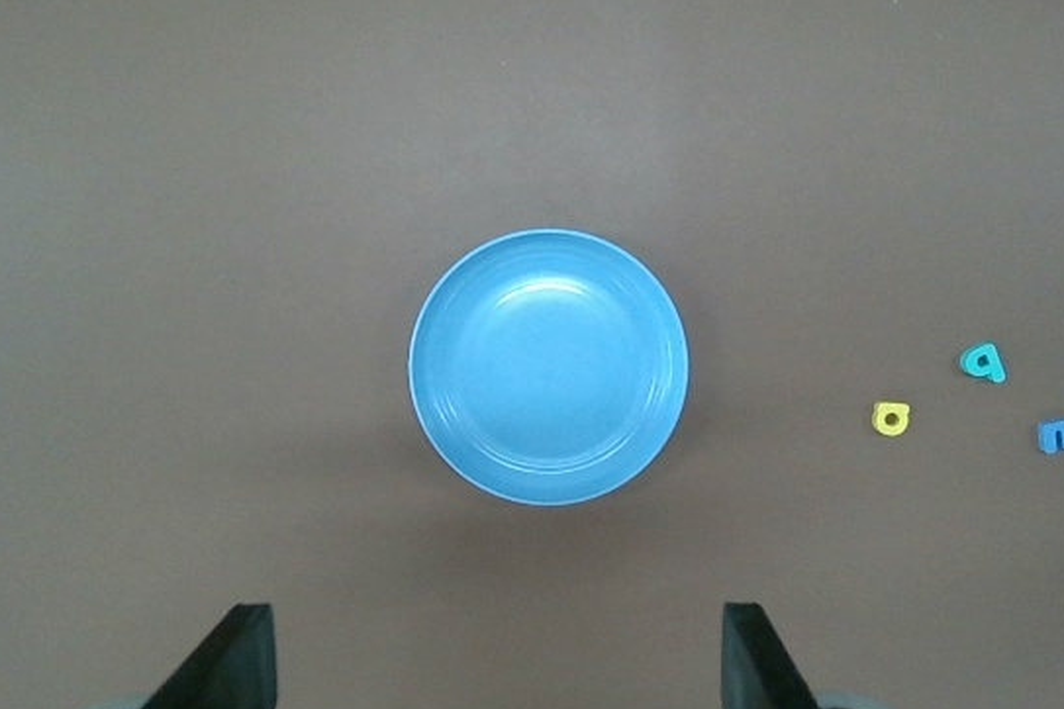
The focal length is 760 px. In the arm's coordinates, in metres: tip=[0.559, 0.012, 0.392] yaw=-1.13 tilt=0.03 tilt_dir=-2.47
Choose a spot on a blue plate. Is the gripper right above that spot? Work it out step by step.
Blue plate: pixel (549, 339)
Where the gripper would land: (531, 354)
Error right in the picture ≈ 0.014 m
Error up in the picture ≈ 0.011 m
Picture right, in the arm's axes = (cos(yaw), sin(yaw)) = (cos(-1.13), sin(-1.13)) = (0.427, -0.904)
Picture up, in the arm's axes = (-sin(yaw), cos(yaw)) = (0.904, 0.427)
Move = error right × picture right + error up × picture up = 0.014 × (0.427, -0.904) + 0.011 × (0.904, 0.427) = (0.016, -0.008) m
Goal = tip + move = (0.559, 0.012) + (0.016, -0.008) = (0.575, 0.004) m
Length of the move = √(0.016² + (-0.008)²) = 0.018 m
Lined up (within 0.02 m)? 0.018 < 0.02, so yes
